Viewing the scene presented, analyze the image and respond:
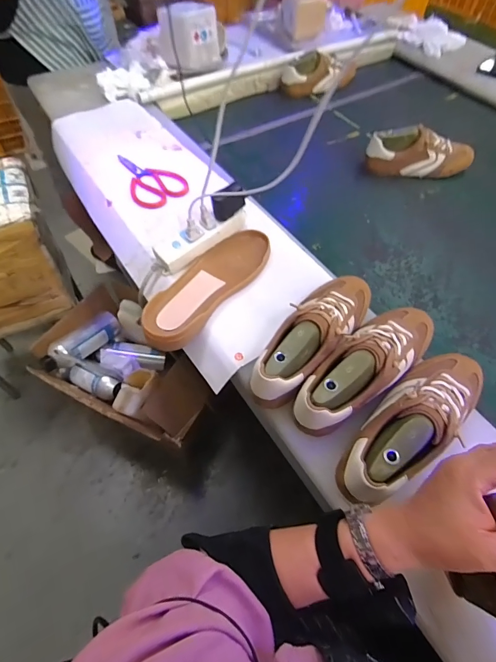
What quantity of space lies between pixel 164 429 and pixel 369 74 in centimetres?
131.3

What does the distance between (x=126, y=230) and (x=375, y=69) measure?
43.49 inches

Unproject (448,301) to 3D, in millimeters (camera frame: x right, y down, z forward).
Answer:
(369, -54, 681)

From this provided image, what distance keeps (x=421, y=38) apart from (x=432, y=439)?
145.3 cm

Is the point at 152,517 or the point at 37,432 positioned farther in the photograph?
the point at 37,432

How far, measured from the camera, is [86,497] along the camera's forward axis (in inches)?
47.58

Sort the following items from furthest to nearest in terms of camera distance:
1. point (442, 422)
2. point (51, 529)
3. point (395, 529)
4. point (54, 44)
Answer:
point (51, 529) > point (54, 44) > point (442, 422) > point (395, 529)

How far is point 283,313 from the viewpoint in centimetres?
57.0

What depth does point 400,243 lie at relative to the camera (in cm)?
76.4

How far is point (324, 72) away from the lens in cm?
109.2

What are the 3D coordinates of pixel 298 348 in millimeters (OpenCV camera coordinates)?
(63, 21, 457)

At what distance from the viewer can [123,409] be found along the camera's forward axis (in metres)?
1.00

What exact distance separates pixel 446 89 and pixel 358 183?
0.67m

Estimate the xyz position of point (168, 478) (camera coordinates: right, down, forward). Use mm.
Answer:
(-255, 473, 1190)

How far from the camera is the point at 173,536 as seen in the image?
1.12 m

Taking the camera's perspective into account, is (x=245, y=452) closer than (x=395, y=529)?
No

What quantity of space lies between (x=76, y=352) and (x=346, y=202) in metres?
0.82

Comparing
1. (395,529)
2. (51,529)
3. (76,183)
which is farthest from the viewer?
(51,529)

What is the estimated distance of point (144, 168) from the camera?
30.71 inches

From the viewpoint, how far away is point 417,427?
390 millimetres

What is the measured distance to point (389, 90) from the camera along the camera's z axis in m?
1.14

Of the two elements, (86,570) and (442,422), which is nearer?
(442,422)

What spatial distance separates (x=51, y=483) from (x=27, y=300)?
24.31 inches
